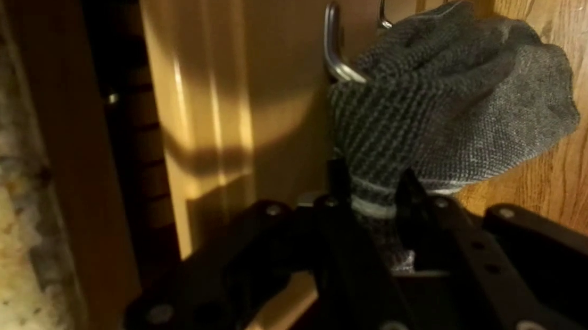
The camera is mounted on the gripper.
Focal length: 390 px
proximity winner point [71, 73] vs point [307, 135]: Point [71, 73]
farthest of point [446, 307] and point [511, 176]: Point [511, 176]
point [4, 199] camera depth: 9.7 centimeters
